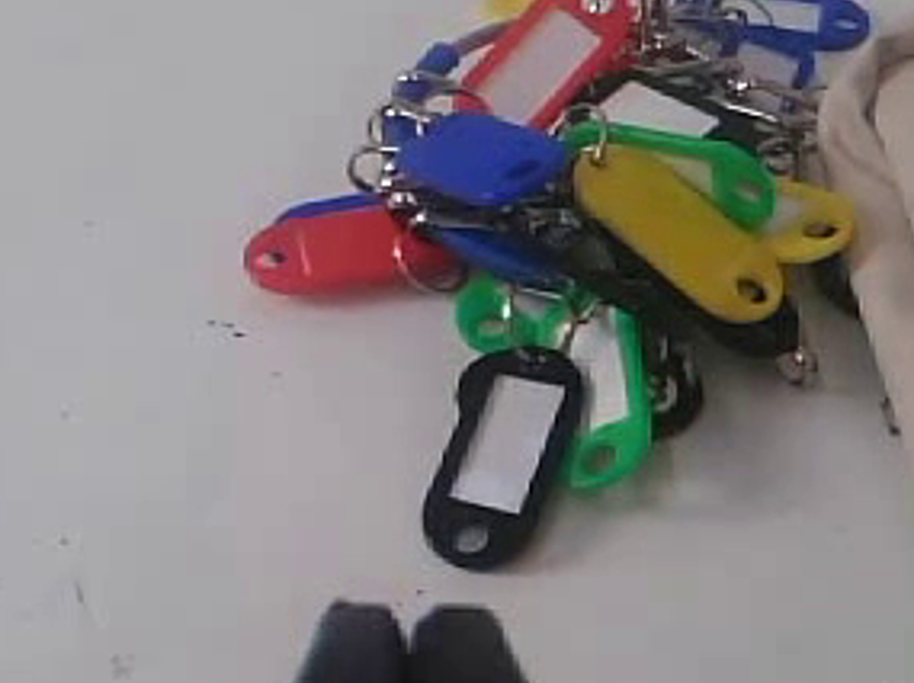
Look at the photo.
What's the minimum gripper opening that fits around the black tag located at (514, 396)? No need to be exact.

20 mm.

